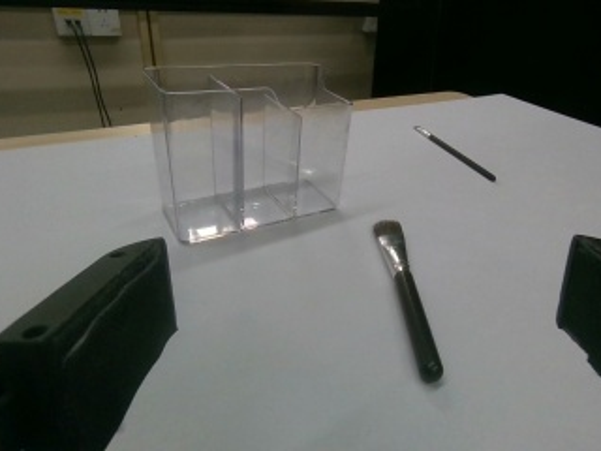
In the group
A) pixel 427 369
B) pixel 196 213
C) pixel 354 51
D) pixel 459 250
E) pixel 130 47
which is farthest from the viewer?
pixel 354 51

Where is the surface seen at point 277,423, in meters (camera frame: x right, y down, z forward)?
(-0.010, 0.085, 0.175)

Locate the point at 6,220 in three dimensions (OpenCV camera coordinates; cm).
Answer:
(-20.1, -0.3, 29.0)

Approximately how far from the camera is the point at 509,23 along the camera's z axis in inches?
46.58

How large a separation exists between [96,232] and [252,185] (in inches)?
4.39

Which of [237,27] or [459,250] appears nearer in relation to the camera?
[459,250]

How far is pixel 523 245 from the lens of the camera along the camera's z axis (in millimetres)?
302

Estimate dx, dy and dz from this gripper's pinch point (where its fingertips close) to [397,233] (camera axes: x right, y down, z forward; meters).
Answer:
(0.054, -0.001, 0.181)

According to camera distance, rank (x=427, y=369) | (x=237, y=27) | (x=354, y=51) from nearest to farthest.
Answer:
(x=427, y=369) → (x=237, y=27) → (x=354, y=51)

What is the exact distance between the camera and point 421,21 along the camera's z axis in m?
1.407

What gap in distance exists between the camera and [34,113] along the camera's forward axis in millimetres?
1288

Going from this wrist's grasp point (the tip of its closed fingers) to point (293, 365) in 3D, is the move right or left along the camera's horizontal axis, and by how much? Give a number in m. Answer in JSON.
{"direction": "left", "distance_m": 0.020}

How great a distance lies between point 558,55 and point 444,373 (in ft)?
3.926

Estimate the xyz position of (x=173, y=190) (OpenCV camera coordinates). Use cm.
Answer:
(-7.7, -2.1, 25.5)

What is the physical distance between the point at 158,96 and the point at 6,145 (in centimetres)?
31.3

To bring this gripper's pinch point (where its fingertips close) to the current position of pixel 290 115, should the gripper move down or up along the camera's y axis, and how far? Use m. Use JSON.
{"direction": "up", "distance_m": 0.078}

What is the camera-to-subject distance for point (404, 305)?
23.1 centimetres

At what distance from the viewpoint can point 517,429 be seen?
0.177 metres

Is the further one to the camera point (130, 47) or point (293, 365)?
point (130, 47)

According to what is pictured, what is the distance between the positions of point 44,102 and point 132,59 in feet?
0.977

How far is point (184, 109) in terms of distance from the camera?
0.230 metres

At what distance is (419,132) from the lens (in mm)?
496

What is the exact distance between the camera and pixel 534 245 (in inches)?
11.93

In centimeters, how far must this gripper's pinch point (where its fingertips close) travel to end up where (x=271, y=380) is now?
10.8

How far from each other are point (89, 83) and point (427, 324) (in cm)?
142.0

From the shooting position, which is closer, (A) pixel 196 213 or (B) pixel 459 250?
(A) pixel 196 213

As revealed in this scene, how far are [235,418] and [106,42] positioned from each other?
142.4 centimetres
